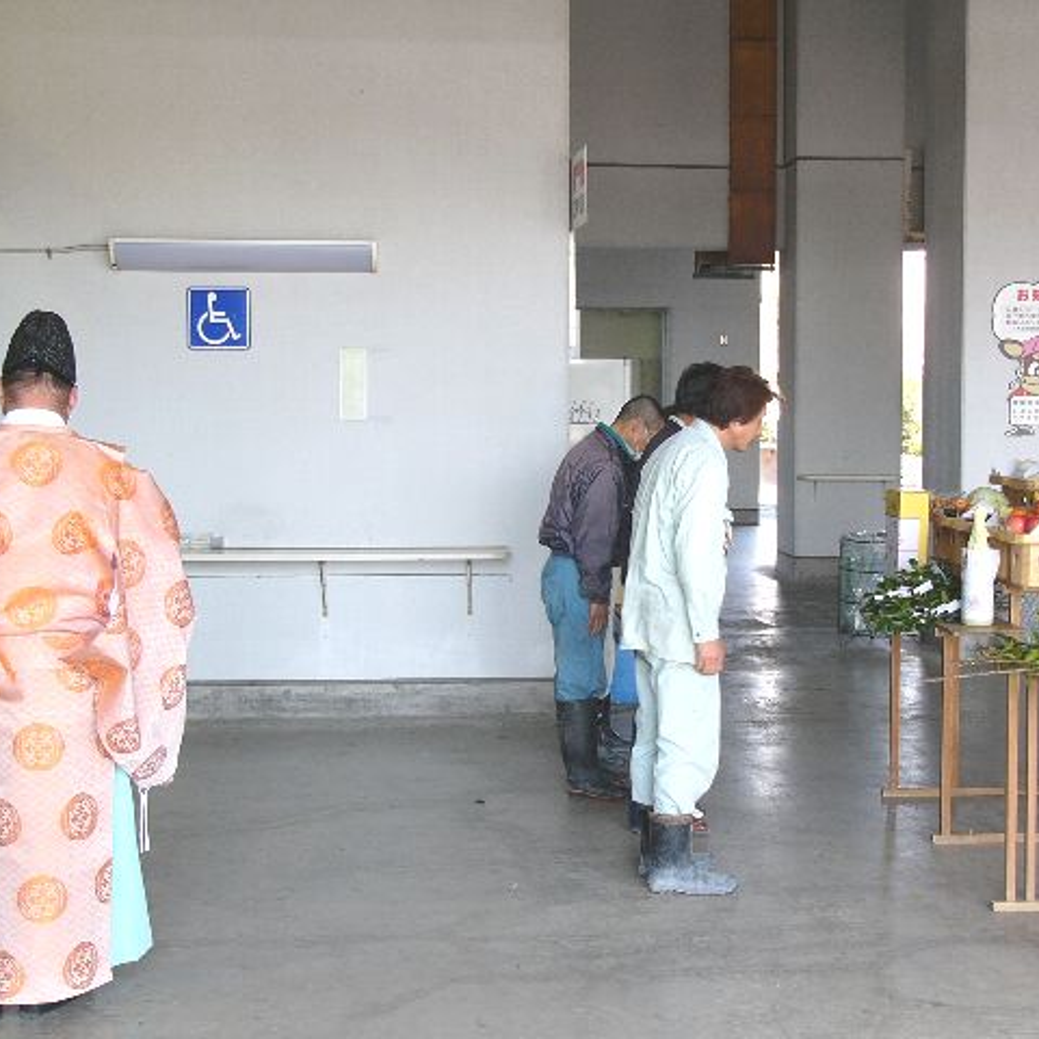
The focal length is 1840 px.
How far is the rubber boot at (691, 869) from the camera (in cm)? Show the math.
Endpoints: (645, 882), (737, 882)
True span ~ 29.0 cm
Apparent span = 737 - 645 = 92 px
Distance from the camera = focal length * true span / apparent span = 1840 * 29.0 / 92 = 580.0 cm
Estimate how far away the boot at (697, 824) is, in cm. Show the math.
Endpoints: (627, 826), (709, 826)
True span ~ 26.6 cm
Apparent span = 709 - 627 = 82 px
Distance from the camera = focal length * true span / apparent span = 1840 * 26.6 / 82 = 596.9 cm
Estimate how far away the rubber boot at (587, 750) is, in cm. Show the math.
Endpoints: (585, 700), (601, 799)
True span ~ 39.1 cm
Apparent span = sqrt((601 - 585)**2 + (799 - 700)**2) = 100 px
Distance from the camera = focal length * true span / apparent span = 1840 * 39.1 / 100 = 719.4 cm
